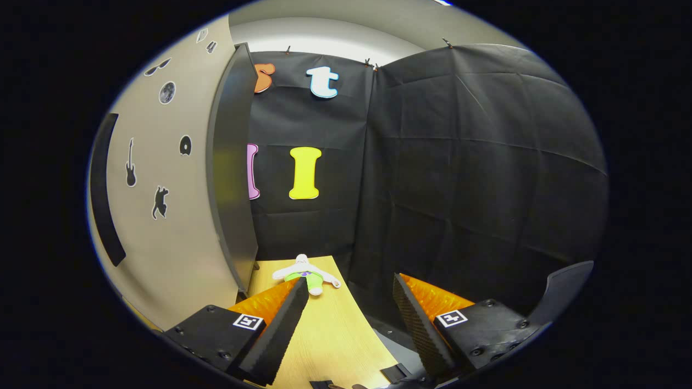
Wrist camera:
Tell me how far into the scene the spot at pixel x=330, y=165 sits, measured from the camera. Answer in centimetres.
About 92 cm.

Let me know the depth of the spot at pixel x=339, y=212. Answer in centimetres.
About 100 cm.

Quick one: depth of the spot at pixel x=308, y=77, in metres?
About 0.76 m.

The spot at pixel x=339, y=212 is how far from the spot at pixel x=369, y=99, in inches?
About 31 in.

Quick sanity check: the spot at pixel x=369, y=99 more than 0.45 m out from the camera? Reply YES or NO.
YES.

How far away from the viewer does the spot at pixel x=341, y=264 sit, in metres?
About 1.07 m.

